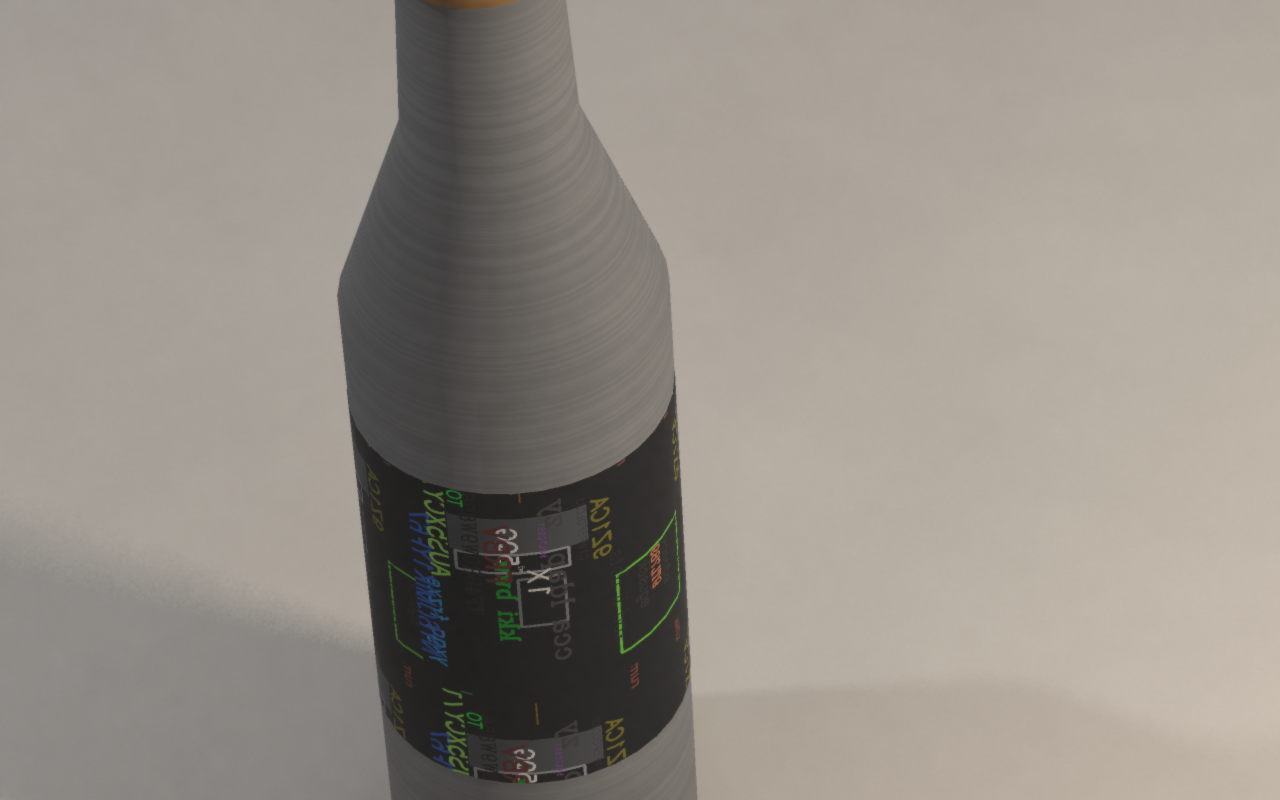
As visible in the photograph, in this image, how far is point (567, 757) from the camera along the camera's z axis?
1.05m

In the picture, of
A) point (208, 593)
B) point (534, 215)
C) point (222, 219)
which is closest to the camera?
point (534, 215)

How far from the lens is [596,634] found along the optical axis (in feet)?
3.39

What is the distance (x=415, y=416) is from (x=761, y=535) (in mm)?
176

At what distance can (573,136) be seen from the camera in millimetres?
978

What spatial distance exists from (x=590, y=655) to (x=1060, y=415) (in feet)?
0.59

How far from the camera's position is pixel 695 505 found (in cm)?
116.6

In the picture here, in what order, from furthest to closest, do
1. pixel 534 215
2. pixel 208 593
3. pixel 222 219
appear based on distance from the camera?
pixel 222 219, pixel 208 593, pixel 534 215

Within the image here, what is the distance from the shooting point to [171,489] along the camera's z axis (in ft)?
3.86

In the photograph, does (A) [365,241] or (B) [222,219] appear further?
(B) [222,219]

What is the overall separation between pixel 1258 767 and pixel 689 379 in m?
0.16

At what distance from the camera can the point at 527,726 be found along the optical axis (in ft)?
3.42

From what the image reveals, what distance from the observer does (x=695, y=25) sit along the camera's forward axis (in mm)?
1283

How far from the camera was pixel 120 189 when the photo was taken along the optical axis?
4.098 feet

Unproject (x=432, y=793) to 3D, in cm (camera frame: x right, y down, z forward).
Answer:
(-4.0, 7.5, 106.6)

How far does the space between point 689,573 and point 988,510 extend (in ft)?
0.21

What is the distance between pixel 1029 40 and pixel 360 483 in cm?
29.8

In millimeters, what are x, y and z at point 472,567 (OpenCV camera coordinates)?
(-30, 30, 1017)

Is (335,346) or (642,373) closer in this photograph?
(642,373)

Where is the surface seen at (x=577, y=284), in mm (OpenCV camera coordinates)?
(-11, -20, 984)

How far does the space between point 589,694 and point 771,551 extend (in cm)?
12.1

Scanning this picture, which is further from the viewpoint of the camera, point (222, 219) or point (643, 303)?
point (222, 219)

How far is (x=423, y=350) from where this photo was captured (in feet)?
3.24
